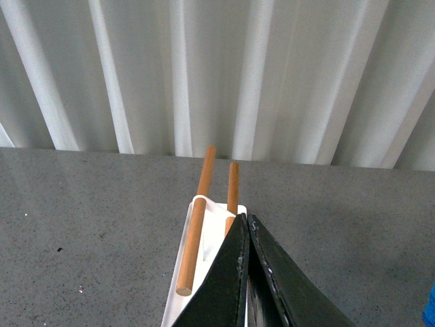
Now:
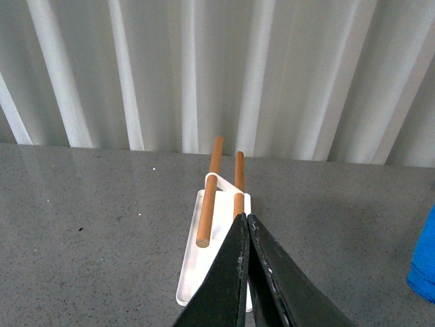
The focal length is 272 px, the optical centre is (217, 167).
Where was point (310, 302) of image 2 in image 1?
on the gripper
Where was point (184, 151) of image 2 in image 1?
[177, 154]
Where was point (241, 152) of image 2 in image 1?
[236, 163]
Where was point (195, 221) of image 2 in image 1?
[185, 238]
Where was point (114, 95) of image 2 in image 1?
[100, 94]
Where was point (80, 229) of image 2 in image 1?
[59, 250]
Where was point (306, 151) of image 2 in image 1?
[309, 154]
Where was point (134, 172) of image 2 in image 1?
[122, 180]
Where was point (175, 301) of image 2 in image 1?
out of view
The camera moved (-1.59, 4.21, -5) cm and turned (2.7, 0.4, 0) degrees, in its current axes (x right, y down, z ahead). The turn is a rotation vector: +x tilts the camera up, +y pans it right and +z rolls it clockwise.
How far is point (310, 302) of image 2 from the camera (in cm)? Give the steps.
In image 1: it moves with the camera, so can't triangulate
Depth ≈ 6.1 cm
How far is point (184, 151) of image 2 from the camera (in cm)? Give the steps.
In image 1: (177, 154)
Lens distortion: small
Without the rotation = (177, 154) rotated by (-2.7, -0.4, 0) degrees = (175, 167)
Disparity in y = 167 − 151 = 16 px
Pixels from centre = 167 − 167 = 0 px
Depth = (focal length × move down − pixels from centre × move ahead) / disparity = (272 × 4.21 − 0 × (-5)) / 16 = (1145.12 − 0) / 16 = 1145.12 / 16 = 71.6 cm
